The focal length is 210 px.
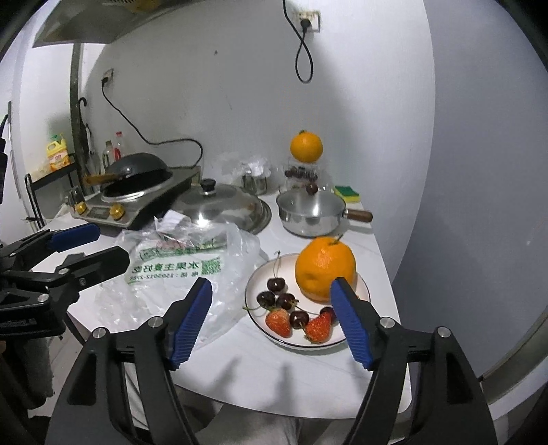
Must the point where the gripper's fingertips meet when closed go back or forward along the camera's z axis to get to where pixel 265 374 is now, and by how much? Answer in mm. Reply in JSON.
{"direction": "forward", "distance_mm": 81}

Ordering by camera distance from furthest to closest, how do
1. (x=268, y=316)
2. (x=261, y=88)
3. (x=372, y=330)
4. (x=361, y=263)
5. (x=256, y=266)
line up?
(x=261, y=88)
(x=361, y=263)
(x=256, y=266)
(x=268, y=316)
(x=372, y=330)

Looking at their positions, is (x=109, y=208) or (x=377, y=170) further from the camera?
(x=377, y=170)

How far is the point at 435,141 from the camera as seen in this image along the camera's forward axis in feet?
1.258

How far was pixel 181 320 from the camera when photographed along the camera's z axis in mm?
77

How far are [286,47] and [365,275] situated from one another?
0.722 m

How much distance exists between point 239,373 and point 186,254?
28.2 cm

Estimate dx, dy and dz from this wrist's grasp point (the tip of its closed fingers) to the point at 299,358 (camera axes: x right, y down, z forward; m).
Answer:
(0.036, 0.136, 0.099)

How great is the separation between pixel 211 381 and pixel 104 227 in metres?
0.586

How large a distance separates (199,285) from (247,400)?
18.4 centimetres

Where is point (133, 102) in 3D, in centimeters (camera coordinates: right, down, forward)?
(-64.1, -56.7, 70.9)

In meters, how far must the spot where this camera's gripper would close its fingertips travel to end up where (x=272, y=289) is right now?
0.192

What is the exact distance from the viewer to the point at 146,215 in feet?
1.641

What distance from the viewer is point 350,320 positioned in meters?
0.086

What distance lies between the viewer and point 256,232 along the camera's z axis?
499 millimetres

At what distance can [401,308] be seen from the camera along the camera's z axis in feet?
1.739

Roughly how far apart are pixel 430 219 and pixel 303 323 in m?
0.431

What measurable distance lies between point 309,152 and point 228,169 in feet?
1.191

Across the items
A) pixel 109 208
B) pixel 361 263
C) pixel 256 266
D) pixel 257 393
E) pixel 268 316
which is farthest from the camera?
pixel 109 208

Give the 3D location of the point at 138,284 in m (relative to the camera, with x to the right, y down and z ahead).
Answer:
(-0.250, 0.114, 0.329)

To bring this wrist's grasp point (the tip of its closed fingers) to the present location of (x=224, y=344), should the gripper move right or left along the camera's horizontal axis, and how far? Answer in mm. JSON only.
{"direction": "left", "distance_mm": 65}

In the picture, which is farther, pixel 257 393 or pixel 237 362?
pixel 237 362

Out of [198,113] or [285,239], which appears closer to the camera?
[285,239]

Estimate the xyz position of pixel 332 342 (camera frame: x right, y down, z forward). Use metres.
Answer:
(0.074, 0.143, 0.220)

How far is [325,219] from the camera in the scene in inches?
17.28

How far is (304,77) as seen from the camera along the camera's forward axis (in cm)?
57.1

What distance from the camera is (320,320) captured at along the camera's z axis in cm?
23.9
